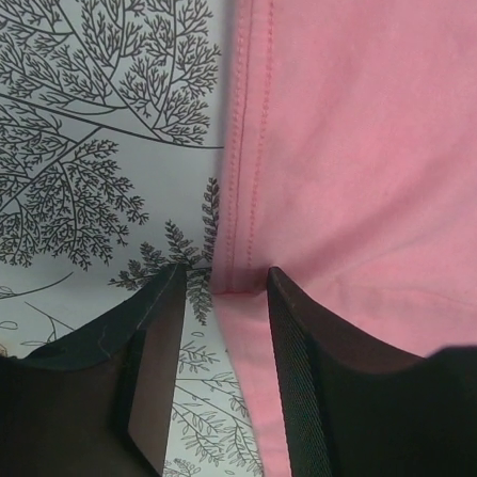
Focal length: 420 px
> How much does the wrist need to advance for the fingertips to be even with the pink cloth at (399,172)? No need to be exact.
2 centimetres.
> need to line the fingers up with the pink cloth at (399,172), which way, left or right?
Right.
